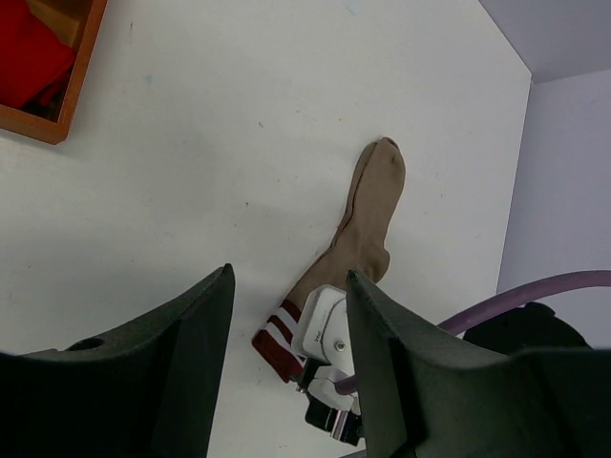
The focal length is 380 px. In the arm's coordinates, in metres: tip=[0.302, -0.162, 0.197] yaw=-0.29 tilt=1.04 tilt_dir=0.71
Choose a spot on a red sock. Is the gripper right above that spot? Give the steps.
Red sock: at (27, 48)
Spot straight below the gripper: (135, 240)
Error right in the picture ≈ -0.067 m
Error up in the picture ≈ 0.117 m
Picture right, in the arm's axes = (cos(yaw), sin(yaw)) = (cos(-0.29), sin(-0.29)) = (0.958, -0.286)
Picture up, in the arm's axes = (-sin(yaw), cos(yaw)) = (0.286, 0.958)
Move = error right × picture right + error up × picture up = -0.067 × (0.958, -0.286) + 0.117 × (0.286, 0.958) = (-0.031, 0.131) m
Target = tip + move = (0.302, -0.162) + (-0.031, 0.131) = (0.271, -0.031) m
Length of the move = √((-0.031)² + 0.131²) = 0.135 m
Lined up (within 0.02 m)? 0.135 ≥ 0.02, so no
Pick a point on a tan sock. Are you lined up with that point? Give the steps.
Tan sock: at (368, 225)
Spot straight below the gripper: (135, 240)
Error right in the picture ≈ 0.271 m
Error up in the picture ≈ 0.005 m
Picture right, in the arm's axes = (cos(yaw), sin(yaw)) = (cos(-0.29), sin(-0.29)) = (0.958, -0.286)
Picture up, in the arm's axes = (-sin(yaw), cos(yaw)) = (0.286, 0.958)
Move = error right × picture right + error up × picture up = 0.271 × (0.958, -0.286) + 0.005 × (0.286, 0.958) = (0.261, -0.073) m
Target = tip + move = (0.302, -0.162) + (0.261, -0.073) = (0.563, -0.235) m
Length of the move = √(0.261² + (-0.073)²) = 0.271 m
Lined up (within 0.02 m)? 0.271 ≥ 0.02, so no
